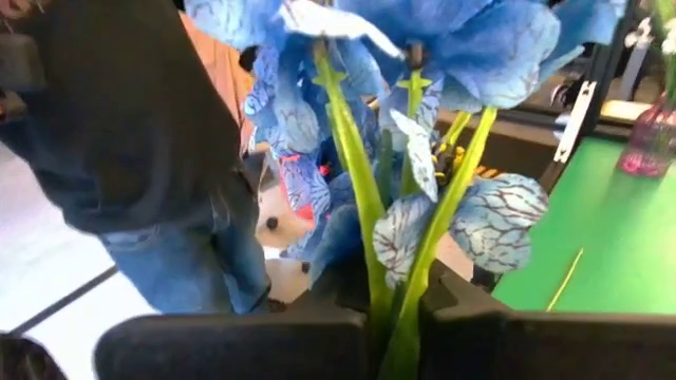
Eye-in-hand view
Distance of the pink vase at (645, 148) from camera < 80 cm? Return a boolean. True
I want to know how far the point at (585, 299) is from the pink vase at (645, 148). Roughly is fine. Tell me briefly. 30 cm or so.
Give me the range from the camera to the point at (414, 56). Roughly is fine. Tell me briefly. Depth: 9 cm.
How far away does the point at (330, 272) sit from the point where this was shot? Roughly is fine. Answer in a sentence. It's roughly 7 cm from the lens.
From the camera, how far is the point at (414, 335)? Roughly is fine. Tell me briefly. Depth: 7 cm.
How far is the point at (533, 50) to the point at (330, 272)? Roughly is fine. Answer in a sentence. My estimate is 7 cm.
Please tell me the depth of the point at (400, 62) as seen from the camera. Roughly is fine. Tell me briefly. 9 cm from the camera.
